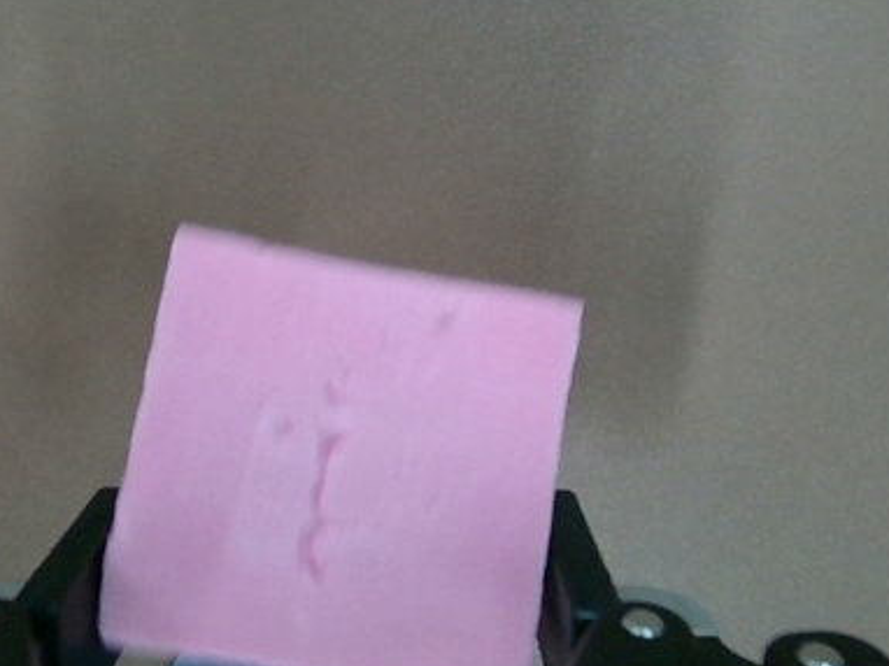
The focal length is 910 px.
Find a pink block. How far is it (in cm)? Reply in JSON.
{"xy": [340, 487], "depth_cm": 12.8}
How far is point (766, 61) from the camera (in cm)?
18.9
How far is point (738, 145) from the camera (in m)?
0.19
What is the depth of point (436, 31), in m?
0.19
